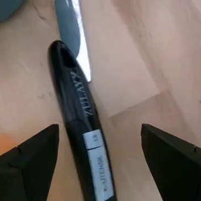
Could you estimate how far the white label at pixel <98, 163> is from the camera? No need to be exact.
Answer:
10 cm
